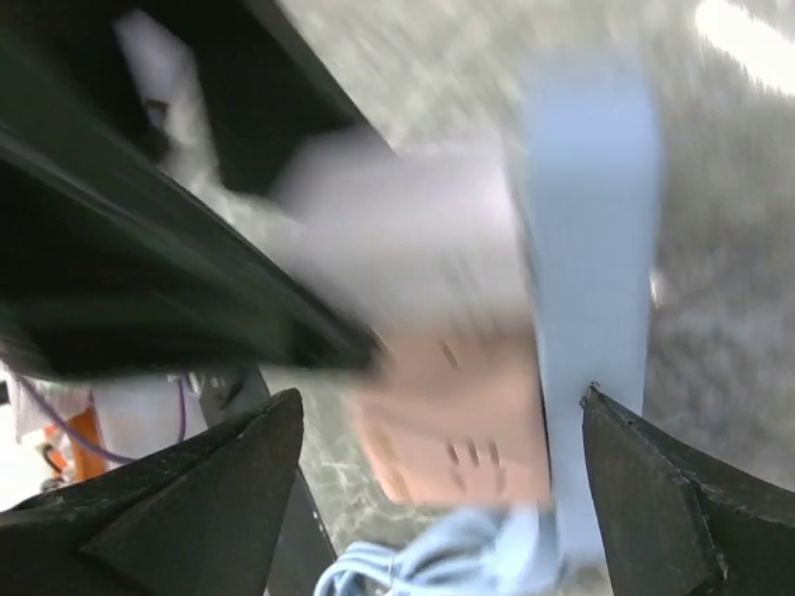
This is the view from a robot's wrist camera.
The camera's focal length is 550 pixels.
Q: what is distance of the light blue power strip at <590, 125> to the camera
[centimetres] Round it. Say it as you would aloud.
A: Ten centimetres.
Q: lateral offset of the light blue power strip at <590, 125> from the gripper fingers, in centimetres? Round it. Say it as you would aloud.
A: Right by three centimetres.
